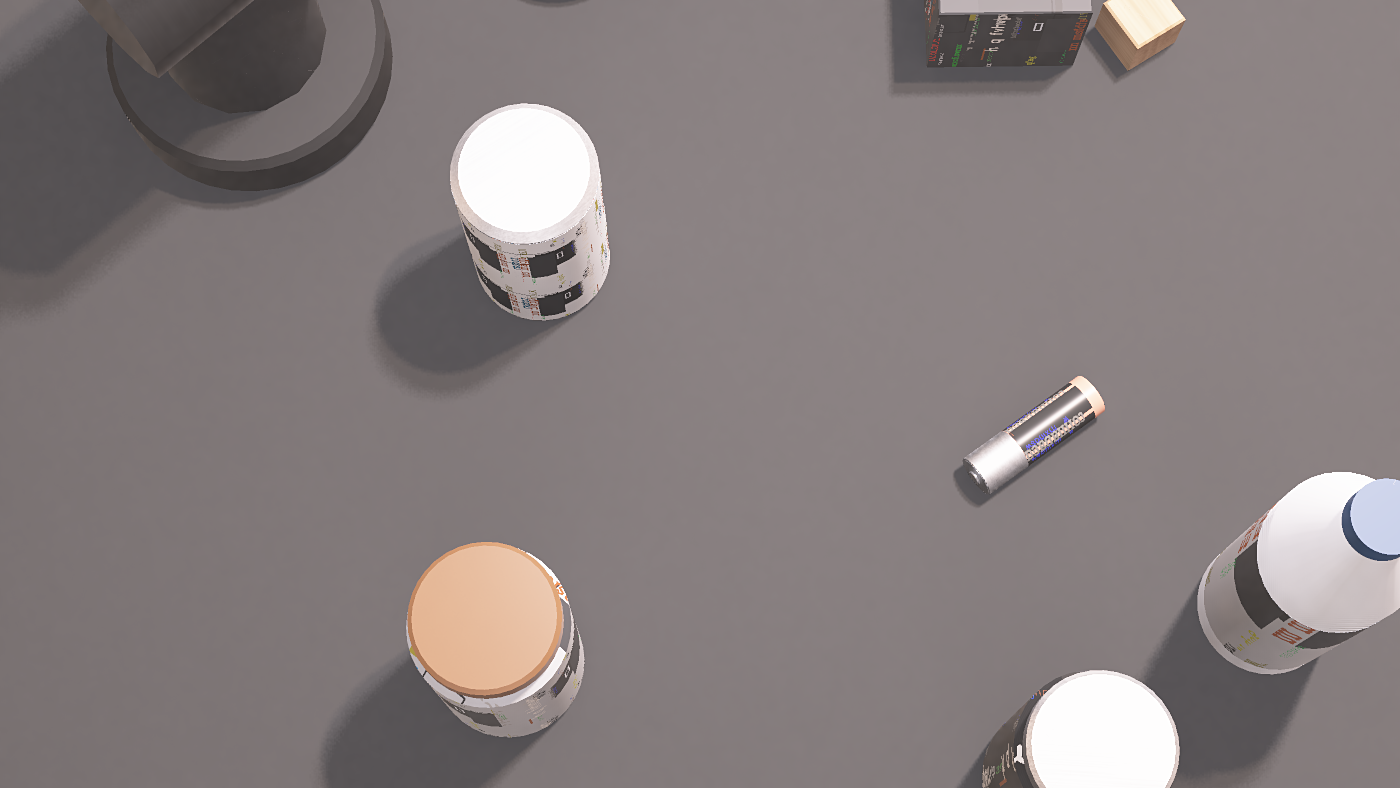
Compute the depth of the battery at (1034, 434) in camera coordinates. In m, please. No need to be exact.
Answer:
1.06 m.
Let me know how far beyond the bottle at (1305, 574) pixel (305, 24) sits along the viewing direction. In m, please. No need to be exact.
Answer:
0.15 m.
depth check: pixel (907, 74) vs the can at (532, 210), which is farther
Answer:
Pixel (907, 74).
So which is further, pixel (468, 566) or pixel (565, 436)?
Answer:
Pixel (565, 436).
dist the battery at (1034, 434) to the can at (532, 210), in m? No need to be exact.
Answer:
0.26 m.
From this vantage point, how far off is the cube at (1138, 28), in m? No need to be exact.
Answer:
1.11 m.
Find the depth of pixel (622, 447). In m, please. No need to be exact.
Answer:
1.08 m.
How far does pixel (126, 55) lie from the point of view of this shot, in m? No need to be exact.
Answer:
1.10 m.
